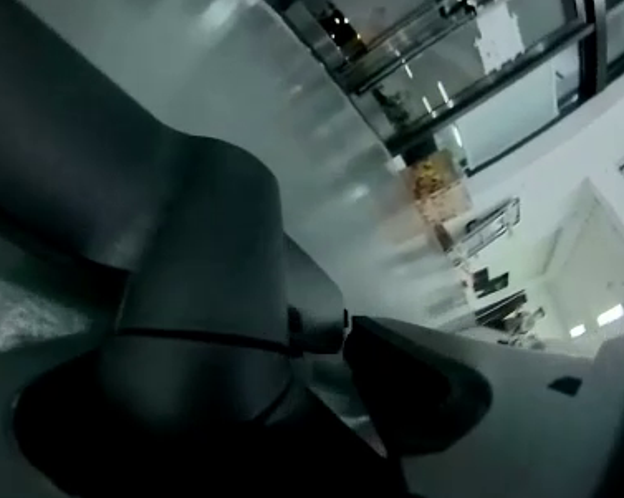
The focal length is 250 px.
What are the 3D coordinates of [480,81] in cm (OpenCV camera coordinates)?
(151.2, -131.6, 168.7)

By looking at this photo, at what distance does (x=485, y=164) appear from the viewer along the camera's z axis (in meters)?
2.50

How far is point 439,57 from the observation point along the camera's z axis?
1.49 meters

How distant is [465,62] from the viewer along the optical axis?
1.53 meters

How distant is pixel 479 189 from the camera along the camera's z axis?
250.6cm

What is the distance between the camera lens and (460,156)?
245.4 centimetres

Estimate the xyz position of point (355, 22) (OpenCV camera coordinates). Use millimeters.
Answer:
(357, -1454, 1245)

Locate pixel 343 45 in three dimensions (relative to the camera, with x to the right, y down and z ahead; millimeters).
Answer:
(277, -1369, 1379)

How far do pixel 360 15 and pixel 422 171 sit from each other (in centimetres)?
143.1

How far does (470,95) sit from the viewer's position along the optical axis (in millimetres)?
1786

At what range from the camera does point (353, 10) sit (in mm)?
1177

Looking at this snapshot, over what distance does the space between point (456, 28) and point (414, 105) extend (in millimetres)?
685

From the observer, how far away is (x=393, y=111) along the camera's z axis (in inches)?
74.24

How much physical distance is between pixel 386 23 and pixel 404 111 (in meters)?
0.75

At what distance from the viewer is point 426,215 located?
93.49 inches
